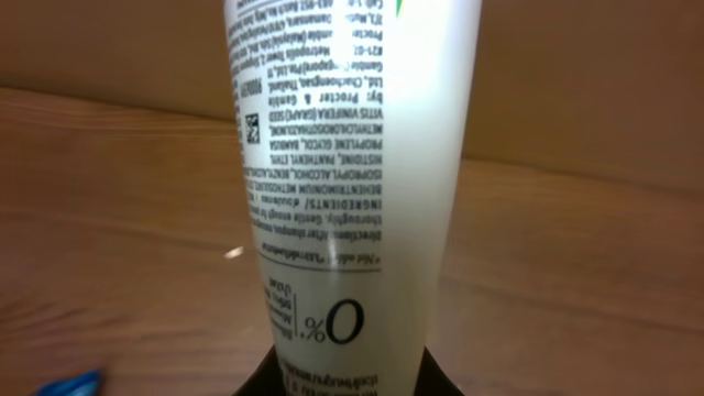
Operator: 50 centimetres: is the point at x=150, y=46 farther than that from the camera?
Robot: no
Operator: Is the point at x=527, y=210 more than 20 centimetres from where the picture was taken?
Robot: yes
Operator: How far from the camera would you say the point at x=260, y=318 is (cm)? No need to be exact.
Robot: 37 centimetres
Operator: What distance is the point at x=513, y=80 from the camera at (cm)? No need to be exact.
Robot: 35 centimetres
